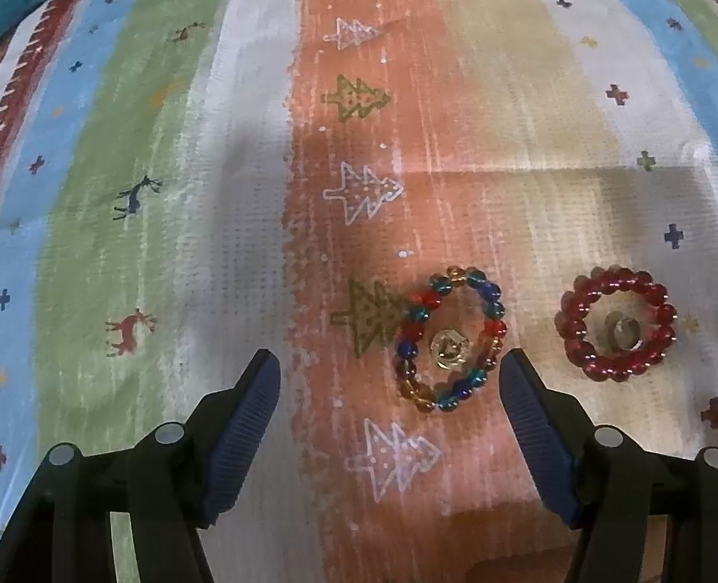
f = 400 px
Question: Give the depth of the spot at pixel [430, 241] relative to the camera. In mm, please. Leave out the unit.
Answer: 201

Question: Give the depth of the spot at pixel [279, 209] relative to the camera. In mm, please. Leave out the unit.
Answer: 208

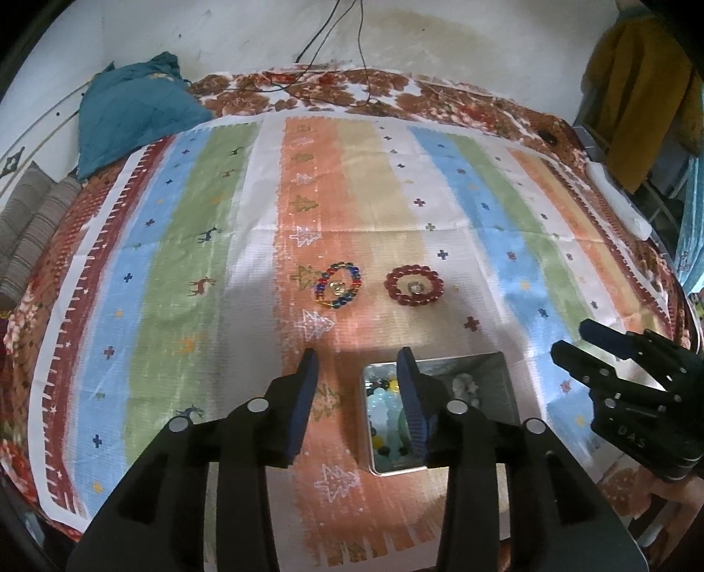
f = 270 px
Question: Give the depth of the spot at pixel [287, 139] relative to the camera. In mm, please. Leave out the unit.
Answer: 494

Question: Give the depth of the spot at pixel [285, 228] relative to the camera. In mm, please. Leave out the unit.
Answer: 360

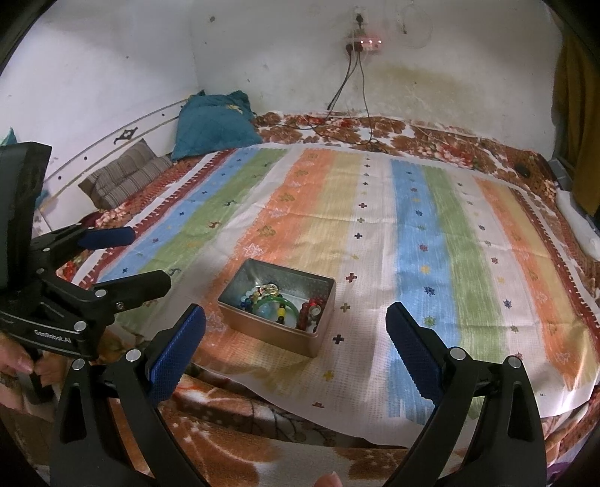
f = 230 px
Question: Give the depth of the spot at pixel [347, 361] relative to the camera. In mm, please. Leave out the unit.
Answer: 267

Question: Give the depth of the spot at pixel [339, 69] relative to the camera. In mm, please. Leave out the unit.
Answer: 852

